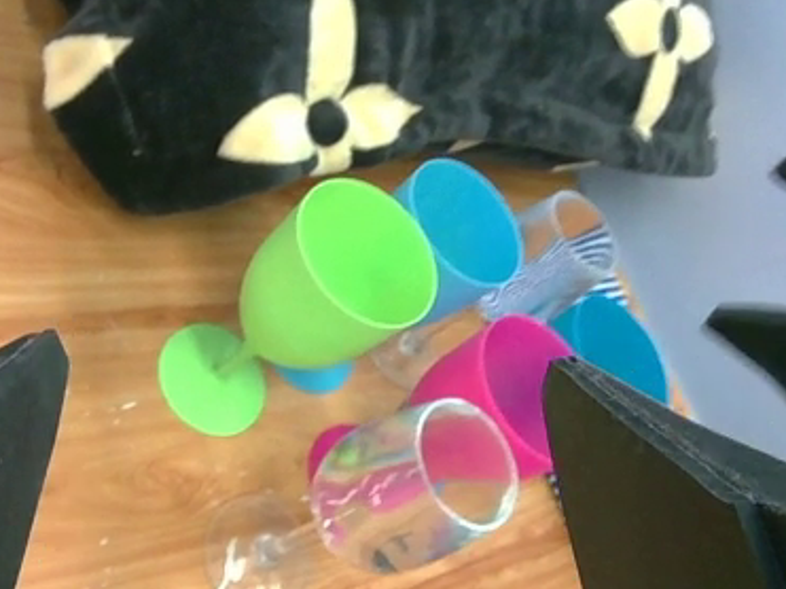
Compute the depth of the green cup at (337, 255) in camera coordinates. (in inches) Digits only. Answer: 17.8
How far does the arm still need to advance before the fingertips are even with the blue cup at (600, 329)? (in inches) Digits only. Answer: 8.7
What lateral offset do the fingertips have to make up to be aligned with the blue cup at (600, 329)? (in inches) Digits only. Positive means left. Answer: -7.1
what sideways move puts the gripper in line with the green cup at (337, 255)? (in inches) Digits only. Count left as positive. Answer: -0.5
